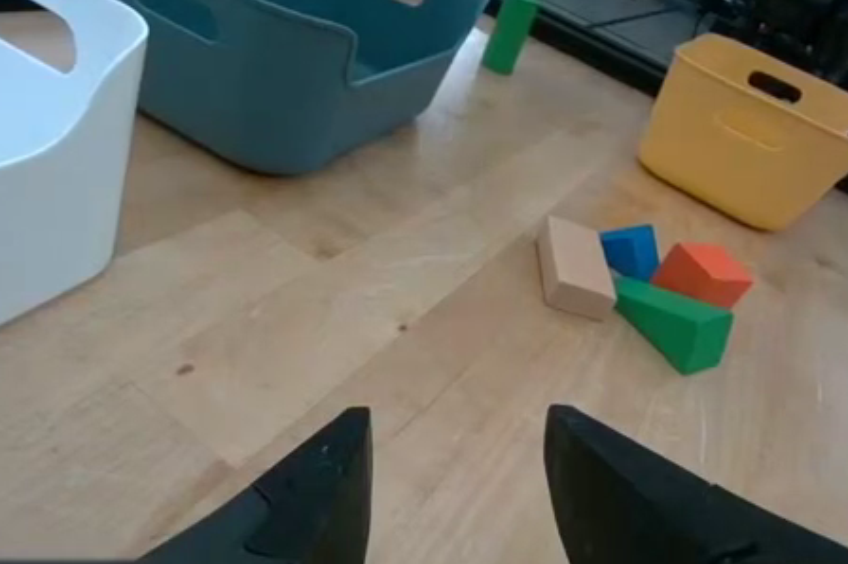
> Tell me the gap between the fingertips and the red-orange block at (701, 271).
23.1cm.
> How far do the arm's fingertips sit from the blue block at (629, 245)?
24.4cm.
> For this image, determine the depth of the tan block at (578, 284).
27.3cm.
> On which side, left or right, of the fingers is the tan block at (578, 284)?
Right.
